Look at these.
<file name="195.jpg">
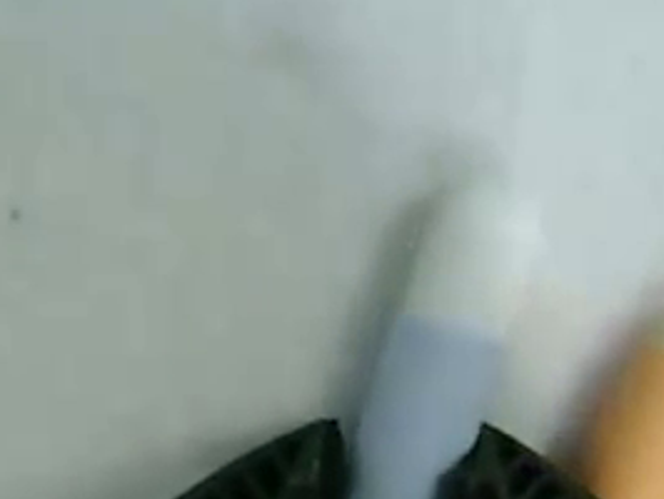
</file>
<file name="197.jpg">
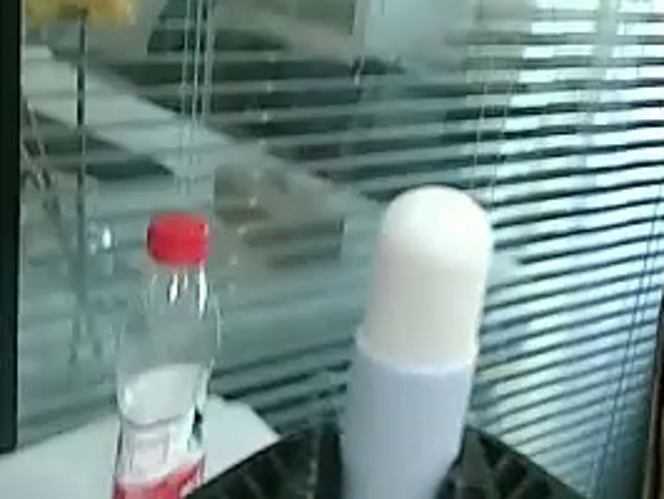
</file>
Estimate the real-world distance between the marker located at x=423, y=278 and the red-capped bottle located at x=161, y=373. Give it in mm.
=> The distance is about 489 mm.
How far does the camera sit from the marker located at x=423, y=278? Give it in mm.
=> Close to 126 mm.
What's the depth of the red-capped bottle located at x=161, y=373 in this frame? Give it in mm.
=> About 601 mm.
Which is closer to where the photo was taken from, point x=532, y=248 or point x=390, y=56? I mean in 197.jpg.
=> Point x=390, y=56.
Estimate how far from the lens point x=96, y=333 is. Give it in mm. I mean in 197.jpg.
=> I'd estimate 853 mm.
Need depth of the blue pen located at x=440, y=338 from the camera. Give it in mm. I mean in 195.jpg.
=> About 139 mm from the camera.
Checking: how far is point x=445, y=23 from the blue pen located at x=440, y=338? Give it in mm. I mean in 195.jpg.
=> My estimate is 40 mm.
